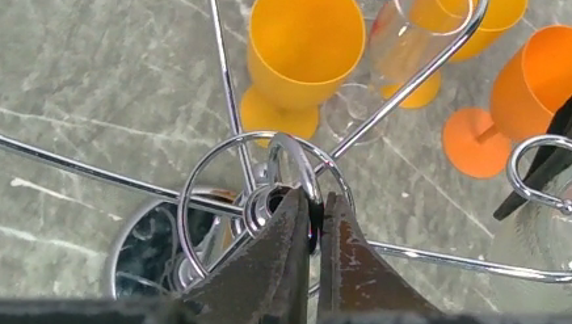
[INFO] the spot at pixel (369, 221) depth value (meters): 0.52
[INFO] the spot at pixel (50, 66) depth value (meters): 0.52
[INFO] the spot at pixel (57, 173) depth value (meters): 0.50
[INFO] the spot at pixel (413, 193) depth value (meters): 0.54
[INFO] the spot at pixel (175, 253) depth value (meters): 0.49
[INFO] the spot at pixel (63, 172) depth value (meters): 0.50
